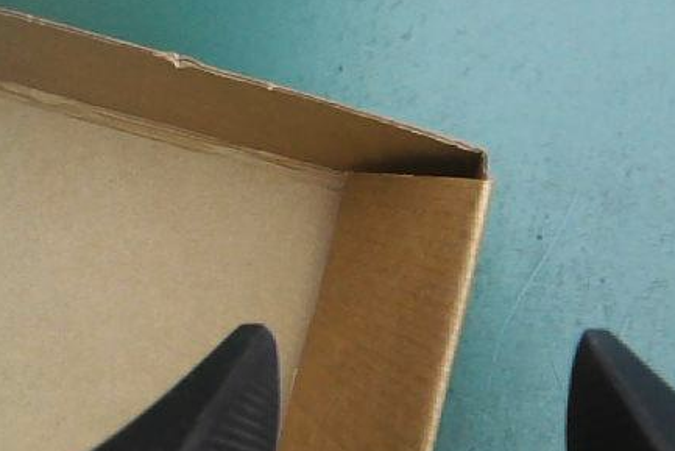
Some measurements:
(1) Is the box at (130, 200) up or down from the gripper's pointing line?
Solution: Down
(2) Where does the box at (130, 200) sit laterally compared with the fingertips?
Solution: Left by 121 mm
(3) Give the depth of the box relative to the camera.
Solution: 324 mm
